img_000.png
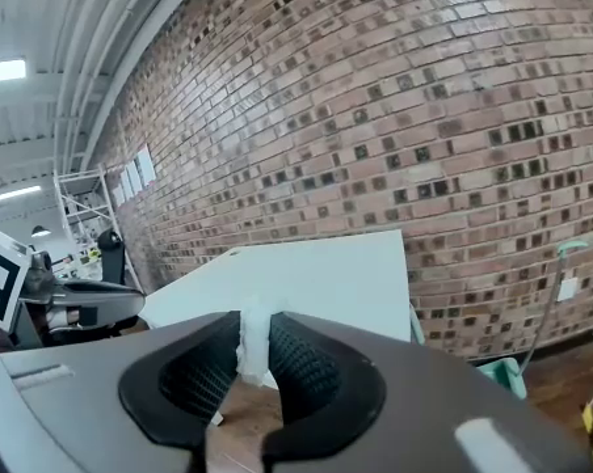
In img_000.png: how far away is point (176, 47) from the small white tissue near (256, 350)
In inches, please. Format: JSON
{"result_in": 61.2}
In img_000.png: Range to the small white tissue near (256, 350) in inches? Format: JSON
{"result_in": 4.2}
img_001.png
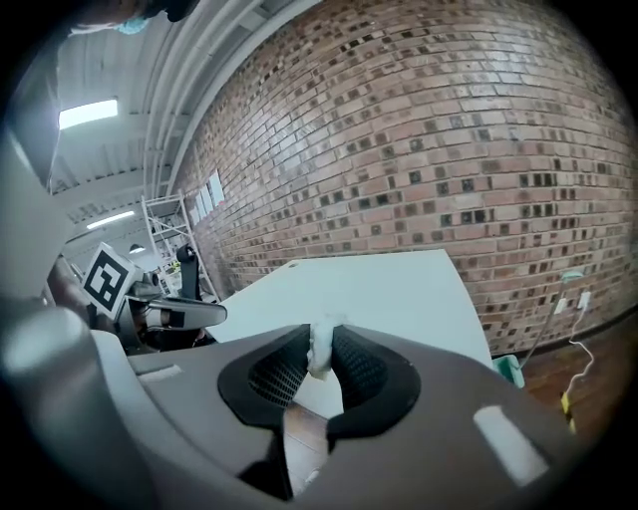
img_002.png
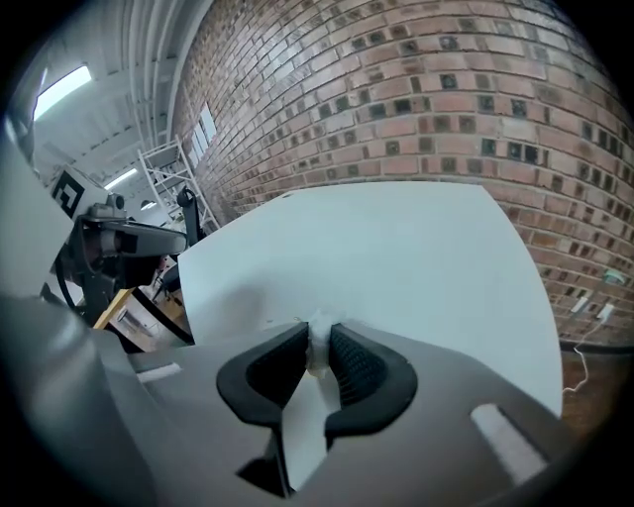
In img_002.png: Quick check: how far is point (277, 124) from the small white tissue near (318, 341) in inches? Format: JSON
{"result_in": 32.0}
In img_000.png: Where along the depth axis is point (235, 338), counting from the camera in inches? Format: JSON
{"result_in": 4.0}
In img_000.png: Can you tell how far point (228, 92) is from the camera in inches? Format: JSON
{"result_in": 29.5}
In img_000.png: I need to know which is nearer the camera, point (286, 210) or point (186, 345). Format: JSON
{"result": "point (186, 345)"}
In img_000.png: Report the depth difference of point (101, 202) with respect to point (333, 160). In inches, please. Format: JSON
{"result_in": 48.9}
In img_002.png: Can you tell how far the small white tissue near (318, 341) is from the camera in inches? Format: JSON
{"result_in": 3.9}
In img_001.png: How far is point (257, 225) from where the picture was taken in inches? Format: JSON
{"result_in": 40.2}
